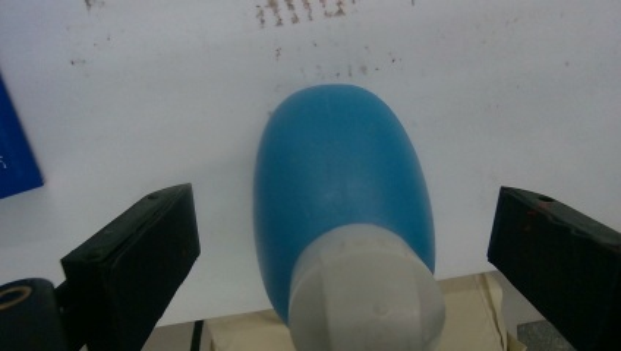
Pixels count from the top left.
Q1. Need depth of point (604, 161) from the camera. Answer in a sentence.
A1. Relative to the camera, point (604, 161) sits at a depth of 276 mm.

Q2. Tell me how far into the scene point (235, 95) sits, measured from the camera. Answer in a sentence.
A2. Relative to the camera, point (235, 95) sits at a depth of 250 mm.

Q3. please estimate depth for the bench at (475, 88)
Answer in a sentence.
A3. The bench at (475, 88) has a depth from the camera of 257 mm.

Q4. I'm checking: point (602, 107) further than 500 mm from the camera?
A4. no

Q5. Can you measure the bench at (475, 88) to point (604, 161)? Answer in a sentence.
A5. The bench at (475, 88) and point (604, 161) are 138 mm apart.

Q6. Report the point-to-point distance between point (151, 66) and point (602, 107). Answer in a sentence.
A6. The direct distance between point (151, 66) and point (602, 107) works out to 369 mm.

Q7. At what distance from the camera does point (277, 69) appear? Answer in a sentence.
A7. From where the picture was taken, point (277, 69) is about 247 mm away.

Q8. Less than 600 mm from the camera: is that where point (158, 57) is?
A8. yes

